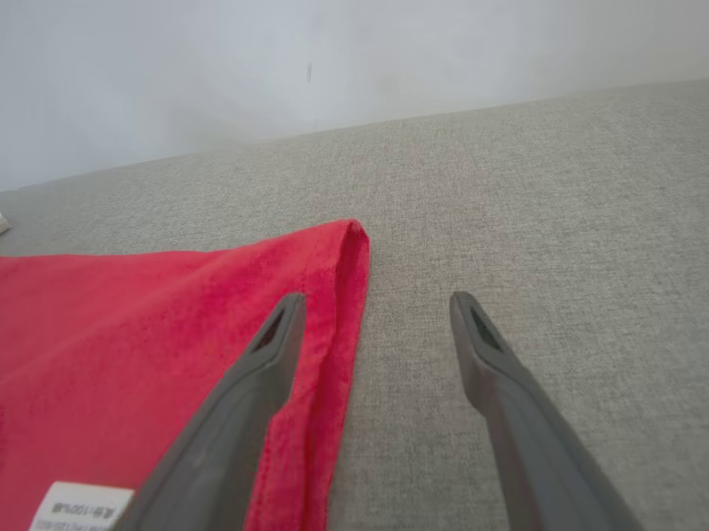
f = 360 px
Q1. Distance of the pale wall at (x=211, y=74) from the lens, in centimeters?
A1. 40.4 cm.

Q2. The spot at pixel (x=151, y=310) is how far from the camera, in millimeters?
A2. 152 mm.

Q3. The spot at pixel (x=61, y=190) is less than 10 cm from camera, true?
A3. No.

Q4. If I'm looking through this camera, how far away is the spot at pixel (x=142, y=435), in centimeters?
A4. 12.3 cm.

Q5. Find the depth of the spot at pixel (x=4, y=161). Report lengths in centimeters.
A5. 51.7 cm.

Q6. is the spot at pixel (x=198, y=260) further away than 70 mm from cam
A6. Yes.

